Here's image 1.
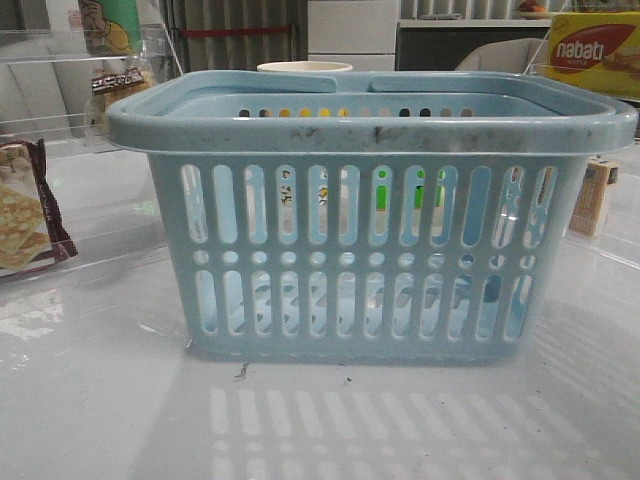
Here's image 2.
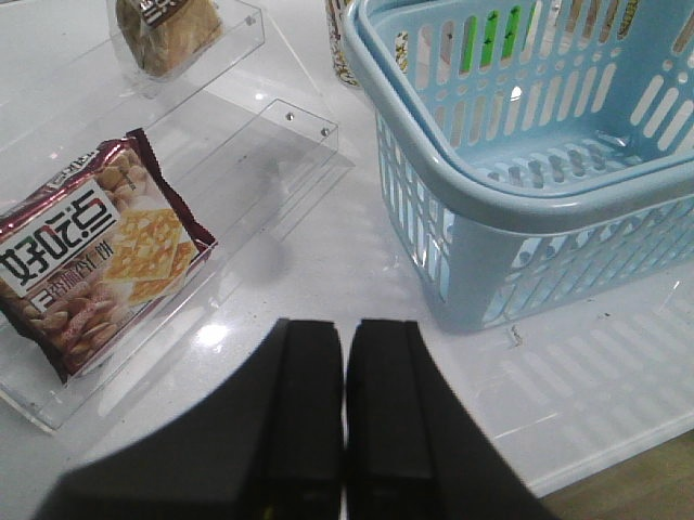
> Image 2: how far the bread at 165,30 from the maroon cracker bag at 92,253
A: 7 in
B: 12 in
A
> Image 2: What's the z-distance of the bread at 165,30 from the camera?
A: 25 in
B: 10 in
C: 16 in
C
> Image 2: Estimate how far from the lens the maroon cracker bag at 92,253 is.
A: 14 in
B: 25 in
A
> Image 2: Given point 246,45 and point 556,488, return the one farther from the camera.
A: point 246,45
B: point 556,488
A
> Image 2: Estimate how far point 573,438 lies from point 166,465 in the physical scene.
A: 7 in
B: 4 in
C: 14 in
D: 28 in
C
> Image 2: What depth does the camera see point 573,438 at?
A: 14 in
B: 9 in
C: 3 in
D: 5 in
A
